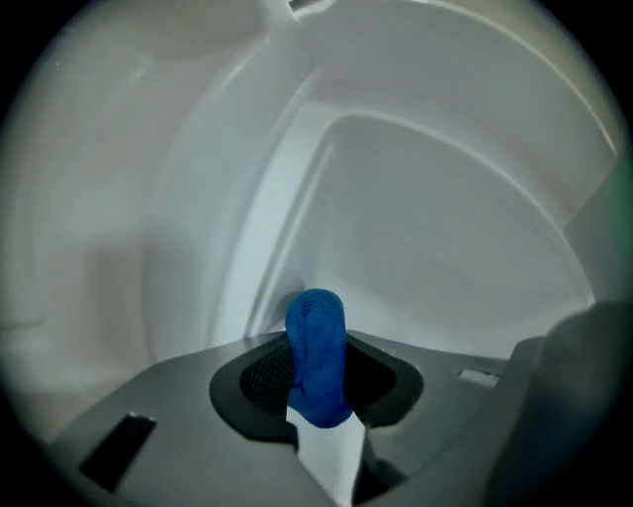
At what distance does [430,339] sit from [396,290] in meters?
0.095

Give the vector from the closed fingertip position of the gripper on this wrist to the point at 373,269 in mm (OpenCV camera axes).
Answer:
(75, -29, 95)

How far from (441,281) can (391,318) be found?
0.089m

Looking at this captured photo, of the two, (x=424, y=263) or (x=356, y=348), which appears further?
(x=424, y=263)

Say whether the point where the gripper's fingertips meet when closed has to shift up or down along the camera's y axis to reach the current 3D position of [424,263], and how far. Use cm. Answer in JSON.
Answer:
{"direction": "up", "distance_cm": 3.8}

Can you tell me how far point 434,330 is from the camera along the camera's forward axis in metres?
0.168

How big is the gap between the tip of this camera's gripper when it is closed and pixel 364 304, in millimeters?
116

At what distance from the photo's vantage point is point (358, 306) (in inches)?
8.12

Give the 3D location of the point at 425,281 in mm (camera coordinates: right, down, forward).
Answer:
(155, 40, 180)

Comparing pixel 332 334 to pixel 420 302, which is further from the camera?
pixel 420 302

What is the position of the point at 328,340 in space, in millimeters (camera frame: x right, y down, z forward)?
(9, 55, 86)

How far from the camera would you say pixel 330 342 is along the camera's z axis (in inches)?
3.36

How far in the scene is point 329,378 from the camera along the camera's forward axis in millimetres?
78

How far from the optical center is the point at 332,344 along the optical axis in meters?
0.085

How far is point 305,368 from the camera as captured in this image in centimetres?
8.4

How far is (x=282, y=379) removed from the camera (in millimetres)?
79

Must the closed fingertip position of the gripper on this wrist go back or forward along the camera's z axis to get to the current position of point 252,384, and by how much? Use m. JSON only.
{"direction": "back", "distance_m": 0.054}

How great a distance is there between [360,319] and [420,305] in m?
0.089

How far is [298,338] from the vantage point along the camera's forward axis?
8.8cm

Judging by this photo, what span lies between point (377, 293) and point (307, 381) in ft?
0.508

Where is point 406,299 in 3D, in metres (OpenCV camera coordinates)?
(0.130, 0.066, 0.187)

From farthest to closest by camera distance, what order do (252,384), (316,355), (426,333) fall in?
(426,333) > (316,355) > (252,384)

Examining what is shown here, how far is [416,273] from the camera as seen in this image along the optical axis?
0.185 m

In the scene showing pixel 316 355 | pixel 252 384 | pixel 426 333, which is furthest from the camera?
pixel 426 333

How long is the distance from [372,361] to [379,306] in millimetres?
150
